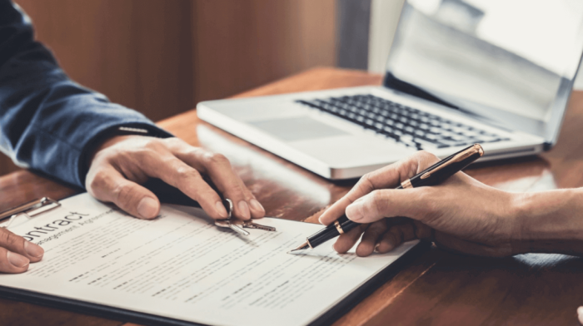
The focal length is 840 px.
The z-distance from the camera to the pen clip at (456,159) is 51.3 cm.
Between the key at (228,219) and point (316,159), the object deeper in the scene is point (316,159).
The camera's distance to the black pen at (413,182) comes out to 52.2 cm.
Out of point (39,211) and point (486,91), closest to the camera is point (39,211).
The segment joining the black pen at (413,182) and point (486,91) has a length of 31.6 cm.
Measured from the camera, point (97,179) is 60.6 cm away.
